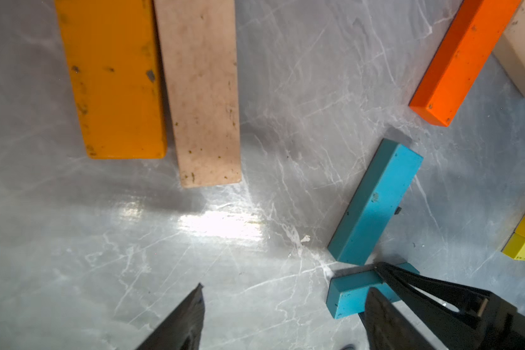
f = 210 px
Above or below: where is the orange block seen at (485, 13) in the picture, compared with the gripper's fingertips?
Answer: Above.
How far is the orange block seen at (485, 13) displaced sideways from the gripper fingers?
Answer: Right by 11.9 cm.
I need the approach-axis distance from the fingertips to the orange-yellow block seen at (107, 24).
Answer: 2.9 cm.
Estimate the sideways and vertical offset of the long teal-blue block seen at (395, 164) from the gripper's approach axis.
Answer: Right by 7.3 cm, up by 3.2 cm.
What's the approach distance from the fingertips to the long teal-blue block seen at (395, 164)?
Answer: 7.0 cm.
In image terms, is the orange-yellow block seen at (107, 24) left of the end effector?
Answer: Yes.
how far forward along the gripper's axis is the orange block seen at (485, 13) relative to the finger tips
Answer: 9.2 cm.
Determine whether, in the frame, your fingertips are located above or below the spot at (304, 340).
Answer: Above.
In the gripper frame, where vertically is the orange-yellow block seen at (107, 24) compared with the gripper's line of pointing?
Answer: Up by 10.0 cm.
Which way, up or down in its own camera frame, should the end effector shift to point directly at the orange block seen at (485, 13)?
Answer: Up.
